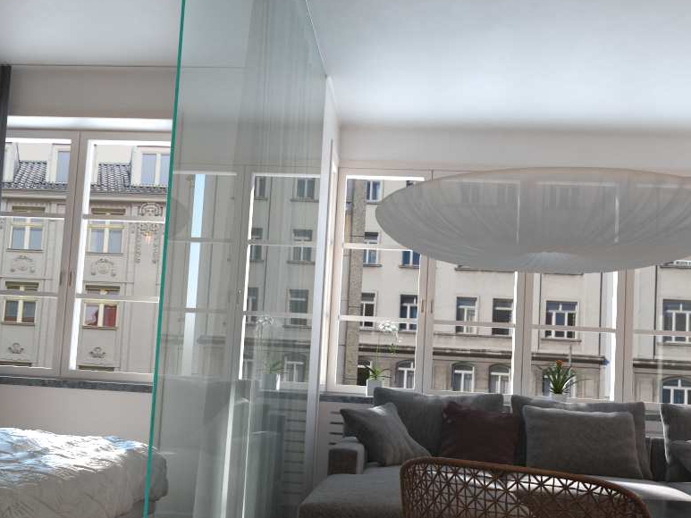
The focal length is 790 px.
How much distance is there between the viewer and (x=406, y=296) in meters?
62.8

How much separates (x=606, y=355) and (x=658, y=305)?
17.2 ft

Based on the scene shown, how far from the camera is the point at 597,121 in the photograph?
558 centimetres

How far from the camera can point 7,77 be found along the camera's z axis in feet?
16.6

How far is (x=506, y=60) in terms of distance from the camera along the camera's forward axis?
183 inches

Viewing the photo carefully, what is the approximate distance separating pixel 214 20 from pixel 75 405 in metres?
3.21

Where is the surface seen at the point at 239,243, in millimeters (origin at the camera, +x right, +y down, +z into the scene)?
(-367, -53, 2731)

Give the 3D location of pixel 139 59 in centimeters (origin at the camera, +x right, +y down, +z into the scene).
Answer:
(-125, -121, 490)

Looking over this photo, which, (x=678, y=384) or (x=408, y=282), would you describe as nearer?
(x=678, y=384)

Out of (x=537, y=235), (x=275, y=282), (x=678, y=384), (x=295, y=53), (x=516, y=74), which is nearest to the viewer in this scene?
(x=537, y=235)

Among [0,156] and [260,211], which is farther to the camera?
[0,156]

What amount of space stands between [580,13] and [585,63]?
63cm

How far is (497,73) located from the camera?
4845mm

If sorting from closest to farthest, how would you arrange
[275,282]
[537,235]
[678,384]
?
[537,235] → [275,282] → [678,384]

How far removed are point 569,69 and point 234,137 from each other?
2779 mm

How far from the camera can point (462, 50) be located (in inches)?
179

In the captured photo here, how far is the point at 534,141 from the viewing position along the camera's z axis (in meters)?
5.81

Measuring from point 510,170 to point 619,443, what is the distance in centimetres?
257

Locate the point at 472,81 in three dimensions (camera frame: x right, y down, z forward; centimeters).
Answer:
(78, -109, 499)

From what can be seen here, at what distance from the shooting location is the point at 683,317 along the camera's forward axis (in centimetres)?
5175

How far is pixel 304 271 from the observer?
4357 mm

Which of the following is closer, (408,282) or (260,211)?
(260,211)

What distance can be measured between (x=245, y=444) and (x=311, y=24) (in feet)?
7.74
